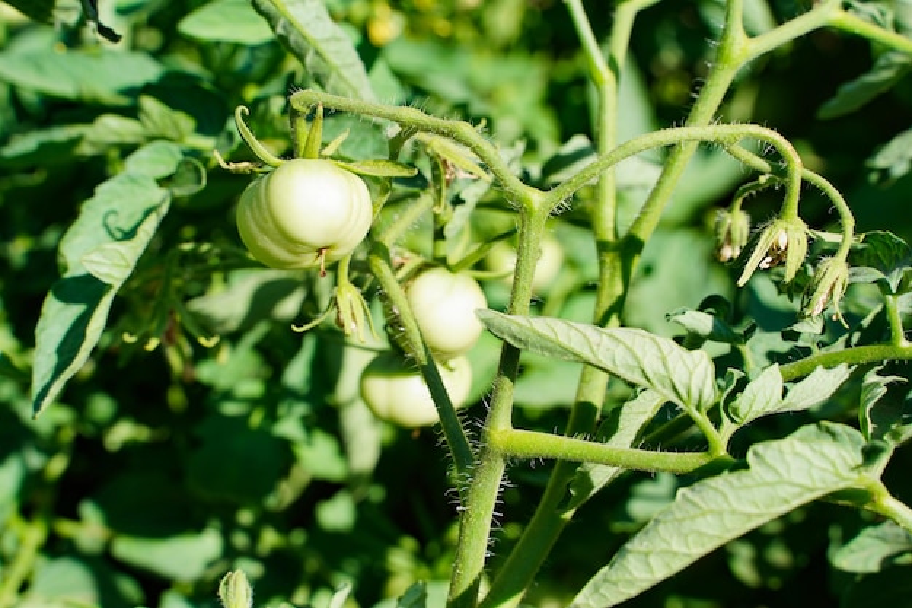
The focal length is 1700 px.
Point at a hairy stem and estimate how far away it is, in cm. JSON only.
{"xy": [423, 359], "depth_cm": 44.9}
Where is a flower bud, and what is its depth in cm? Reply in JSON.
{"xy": [778, 248], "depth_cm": 43.8}
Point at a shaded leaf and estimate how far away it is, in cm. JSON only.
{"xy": [93, 277], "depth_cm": 48.0}
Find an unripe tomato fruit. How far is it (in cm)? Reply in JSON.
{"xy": [305, 215], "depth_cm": 42.5}
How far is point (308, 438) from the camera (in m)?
0.58
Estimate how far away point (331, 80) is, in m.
0.48
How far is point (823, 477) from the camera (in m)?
0.38
